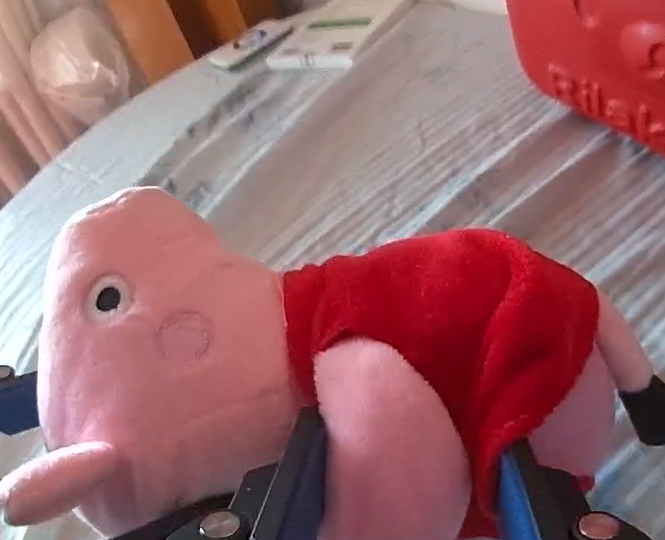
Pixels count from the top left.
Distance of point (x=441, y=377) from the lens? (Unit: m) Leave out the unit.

0.113

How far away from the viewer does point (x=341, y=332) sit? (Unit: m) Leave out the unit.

0.119

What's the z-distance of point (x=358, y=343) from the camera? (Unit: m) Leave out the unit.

0.117

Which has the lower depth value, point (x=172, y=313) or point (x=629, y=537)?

point (x=629, y=537)

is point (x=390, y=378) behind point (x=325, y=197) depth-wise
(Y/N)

N

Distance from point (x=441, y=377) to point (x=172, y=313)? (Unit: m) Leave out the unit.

0.068

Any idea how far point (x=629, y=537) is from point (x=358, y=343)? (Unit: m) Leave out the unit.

0.070

